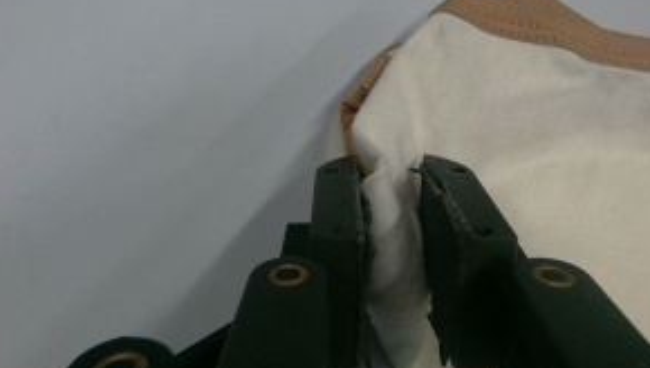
(1) How far is the white fabric at (590, 191) from me, looking through this camera?
Solution: around 3.9 inches
(2) What is the distance between the camera and pixel (586, 236)?
Solution: around 3.8 inches
(3) farther from camera: pixel (75, 194) than pixel (54, 3)? (Y/N)
Solution: N
